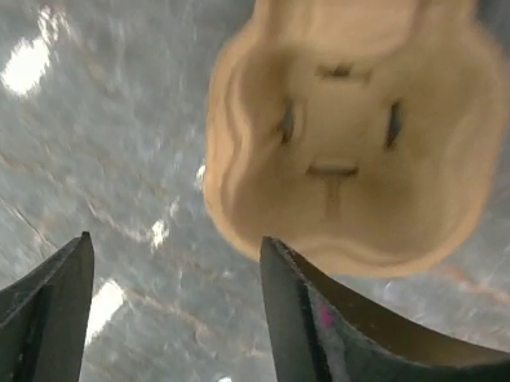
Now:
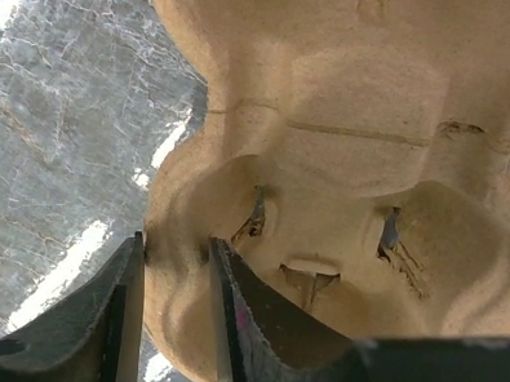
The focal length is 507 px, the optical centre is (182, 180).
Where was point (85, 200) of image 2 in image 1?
[139, 122]
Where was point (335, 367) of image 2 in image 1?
on the gripper
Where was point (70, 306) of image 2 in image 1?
on the gripper
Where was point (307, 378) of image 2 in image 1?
on the gripper
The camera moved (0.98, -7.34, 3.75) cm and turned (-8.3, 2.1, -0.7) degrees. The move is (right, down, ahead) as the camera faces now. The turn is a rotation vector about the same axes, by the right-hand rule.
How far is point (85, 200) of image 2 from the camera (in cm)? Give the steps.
Same point in image 1: (139, 122)
Lens distortion: small
Without the rotation = (139, 122) rotated by (8.3, -2.1, 0.7) degrees = (120, 45)
Parallax in y = 45 - 200 = -155 px
Pixels from centre = 45 - 180 = -135 px
Depth = (focal length * move down - pixels from centre * move ahead) / parallax = (507 * (-7.34) - (-135) * 3.75) / (-155) = (-3721.38 - (-506.25)) / (-155) = -3215.13 / (-155) = 20.7 cm
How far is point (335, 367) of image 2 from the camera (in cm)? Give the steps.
Same point in image 1: it moves with the camera, so can't triangulate
Depth by eye: about 4.0 cm
